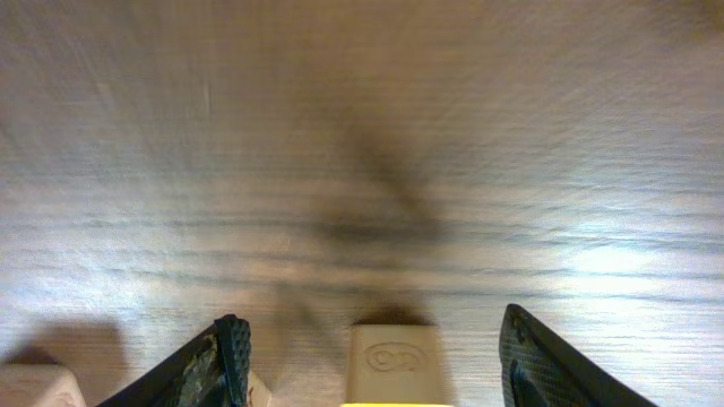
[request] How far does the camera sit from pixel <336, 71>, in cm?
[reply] I'd estimate 9 cm.
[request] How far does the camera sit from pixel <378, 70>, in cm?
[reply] I'd estimate 9 cm.
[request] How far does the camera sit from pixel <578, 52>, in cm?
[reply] I'd estimate 9 cm.
